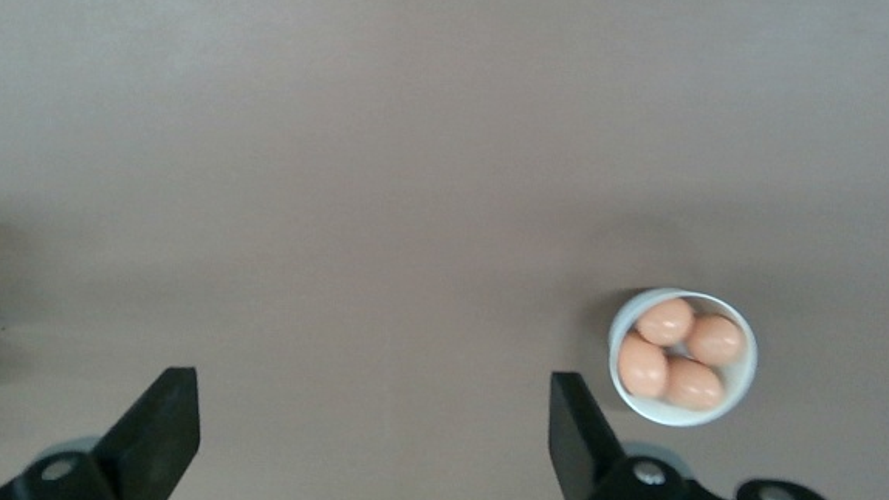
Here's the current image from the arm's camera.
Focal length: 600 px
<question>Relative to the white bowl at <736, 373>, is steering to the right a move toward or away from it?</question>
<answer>Toward.</answer>
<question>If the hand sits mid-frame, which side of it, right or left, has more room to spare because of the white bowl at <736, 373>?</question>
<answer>Left.</answer>
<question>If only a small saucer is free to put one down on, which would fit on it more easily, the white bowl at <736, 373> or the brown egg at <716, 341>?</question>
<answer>The brown egg.</answer>
